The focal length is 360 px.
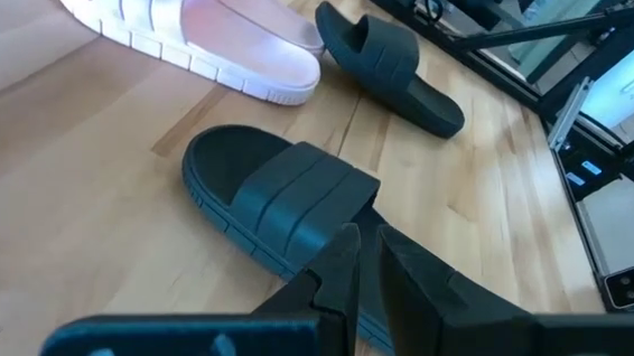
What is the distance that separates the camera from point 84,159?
239 mm

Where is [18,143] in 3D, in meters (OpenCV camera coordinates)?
(-0.180, -0.021, 0.227)

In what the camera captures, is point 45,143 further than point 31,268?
Yes

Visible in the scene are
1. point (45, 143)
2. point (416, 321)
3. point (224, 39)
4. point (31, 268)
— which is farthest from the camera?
point (224, 39)

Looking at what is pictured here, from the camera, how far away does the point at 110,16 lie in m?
0.304

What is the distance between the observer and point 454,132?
1.525ft

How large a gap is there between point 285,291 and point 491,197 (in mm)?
430

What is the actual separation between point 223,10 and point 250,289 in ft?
0.921

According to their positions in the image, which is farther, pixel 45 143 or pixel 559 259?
pixel 559 259

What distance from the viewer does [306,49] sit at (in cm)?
40.3

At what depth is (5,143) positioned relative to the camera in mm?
223

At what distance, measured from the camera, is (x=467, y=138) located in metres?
0.503

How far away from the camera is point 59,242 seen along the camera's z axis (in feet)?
0.670

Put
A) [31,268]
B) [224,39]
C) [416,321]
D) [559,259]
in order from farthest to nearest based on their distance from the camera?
1. [559,259]
2. [224,39]
3. [31,268]
4. [416,321]

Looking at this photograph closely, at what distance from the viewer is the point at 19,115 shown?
0.780 feet

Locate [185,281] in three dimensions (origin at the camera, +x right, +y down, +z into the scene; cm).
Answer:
(-7.7, 6.1, 21.7)

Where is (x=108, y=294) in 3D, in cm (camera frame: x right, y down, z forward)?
(-11.0, 6.2, 19.7)

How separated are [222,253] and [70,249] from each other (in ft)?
0.270

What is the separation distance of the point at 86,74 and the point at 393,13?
0.540 metres

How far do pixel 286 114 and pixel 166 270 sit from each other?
192 mm

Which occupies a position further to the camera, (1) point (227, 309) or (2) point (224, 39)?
(2) point (224, 39)

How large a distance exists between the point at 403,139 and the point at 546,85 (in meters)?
0.455

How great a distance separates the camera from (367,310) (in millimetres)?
235
